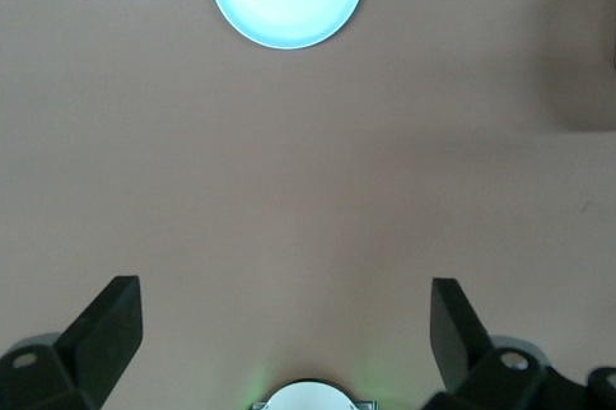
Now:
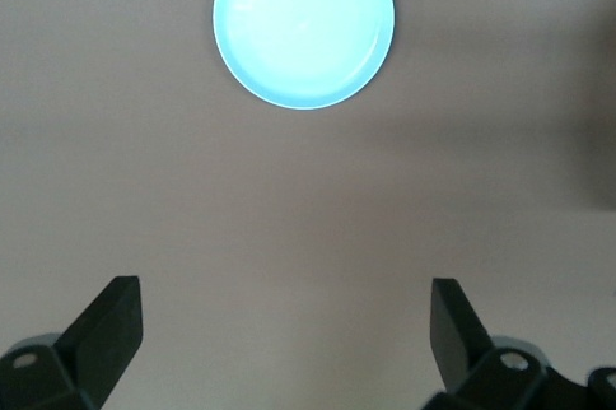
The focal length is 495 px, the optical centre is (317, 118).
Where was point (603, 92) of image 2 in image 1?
[556, 21]
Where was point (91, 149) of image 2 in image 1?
[109, 96]
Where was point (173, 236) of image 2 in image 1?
[184, 172]
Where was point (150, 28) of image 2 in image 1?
out of view
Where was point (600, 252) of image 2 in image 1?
[565, 170]
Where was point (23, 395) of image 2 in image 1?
on the gripper
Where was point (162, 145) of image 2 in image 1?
[171, 90]
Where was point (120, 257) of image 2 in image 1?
[138, 194]
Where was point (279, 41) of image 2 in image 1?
out of view
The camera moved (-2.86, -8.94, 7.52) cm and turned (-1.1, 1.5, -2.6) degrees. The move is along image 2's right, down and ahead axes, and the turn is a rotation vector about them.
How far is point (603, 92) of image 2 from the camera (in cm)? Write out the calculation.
Match in image 1: (556, 21)
Lens distortion: small
Corrected for the turn = (556, 21) rotated by (1.1, -1.5, 2.6) degrees = (545, 23)
Shift in y = 23 - 92 = -69 px
Pixels from centre = 23 - 118 = -95 px
Depth = (focal length * move down - pixels from centre * move ahead) / shift = (495 * (-8.94) - (-95) * 7.52) / (-69) = (-4425.3 - (-714.4)) / (-69) = -3710.9 / (-69) = 53.8 cm
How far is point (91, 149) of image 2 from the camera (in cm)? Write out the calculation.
Match in image 1: (109, 96)
Lens distortion: small
Corrected for the turn = (109, 96) rotated by (1.1, -1.5, 2.6) degrees = (95, 76)
Shift in y = 76 - 149 = -73 px
Pixels from centre = 76 - 118 = -42 px
Depth = (focal length * move down - pixels from centre * move ahead) / shift = (495 * (-8.94) - (-42) * 7.52) / (-73) = (-4425.3 - (-315.84)) / (-73) = -4109.46 / (-73) = 56.3 cm
